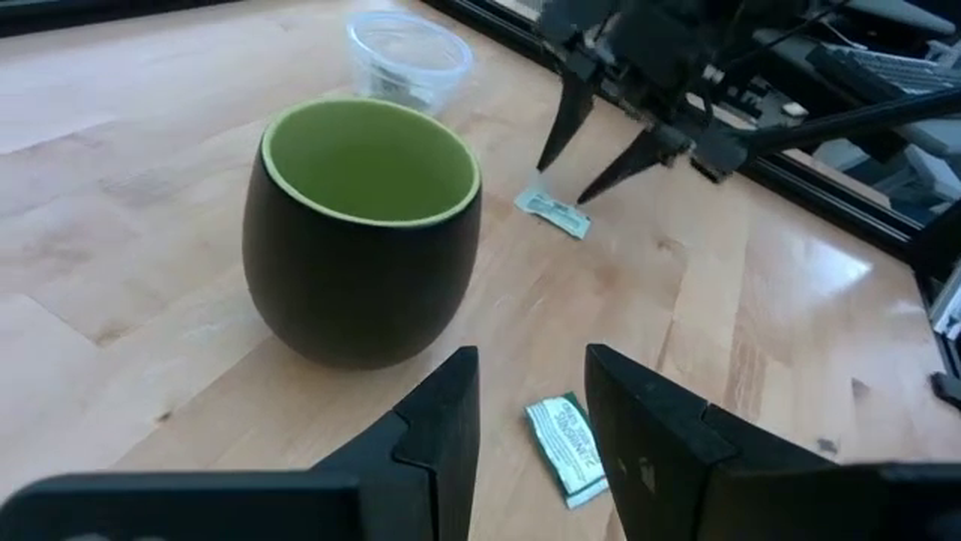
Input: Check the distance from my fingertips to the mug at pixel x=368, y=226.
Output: 8.4 cm
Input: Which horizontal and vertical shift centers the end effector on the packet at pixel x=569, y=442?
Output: right by 3.3 cm; down by 11.0 cm
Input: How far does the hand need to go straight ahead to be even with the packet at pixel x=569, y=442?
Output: 10.9 cm
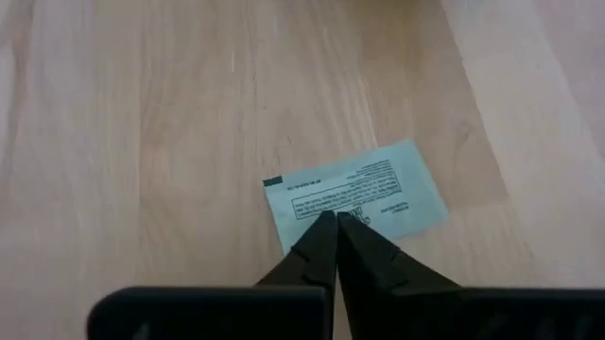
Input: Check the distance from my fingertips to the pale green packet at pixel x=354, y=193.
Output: 1.5 cm
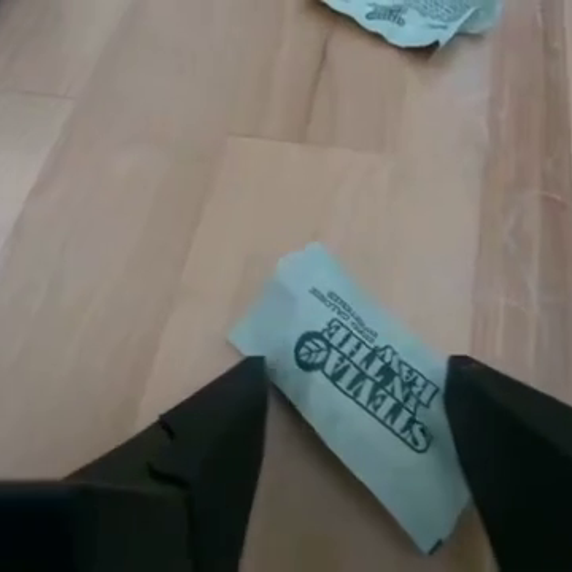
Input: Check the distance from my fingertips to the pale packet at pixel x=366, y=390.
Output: 1.6 cm
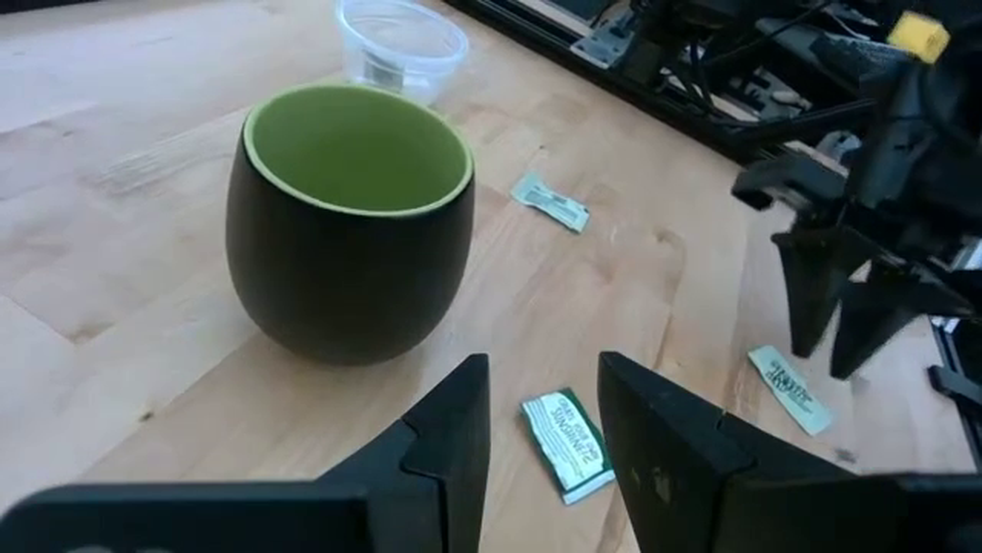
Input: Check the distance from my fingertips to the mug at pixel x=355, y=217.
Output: 8.8 cm
